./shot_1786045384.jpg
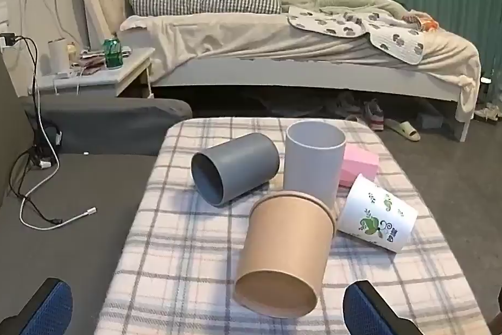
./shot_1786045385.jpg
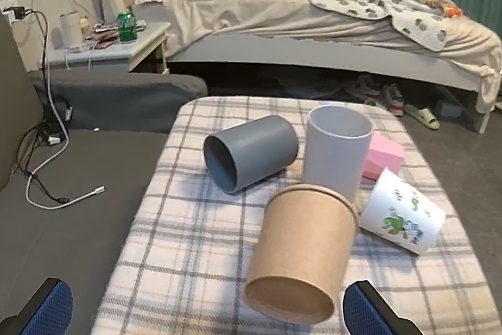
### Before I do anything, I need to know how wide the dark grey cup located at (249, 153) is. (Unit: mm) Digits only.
72

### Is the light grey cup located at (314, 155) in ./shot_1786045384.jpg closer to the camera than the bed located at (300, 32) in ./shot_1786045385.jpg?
Yes

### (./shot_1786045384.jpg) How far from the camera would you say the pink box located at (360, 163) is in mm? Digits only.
408

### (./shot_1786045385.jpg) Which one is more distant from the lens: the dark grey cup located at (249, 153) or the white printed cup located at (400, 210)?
dark grey cup

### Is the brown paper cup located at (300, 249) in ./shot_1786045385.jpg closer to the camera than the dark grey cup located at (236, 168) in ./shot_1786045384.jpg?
Yes

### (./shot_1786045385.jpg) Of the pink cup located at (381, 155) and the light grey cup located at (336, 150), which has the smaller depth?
light grey cup

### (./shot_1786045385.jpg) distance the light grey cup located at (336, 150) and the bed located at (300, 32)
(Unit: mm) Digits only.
1304

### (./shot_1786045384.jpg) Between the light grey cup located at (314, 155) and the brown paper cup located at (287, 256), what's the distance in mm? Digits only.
135

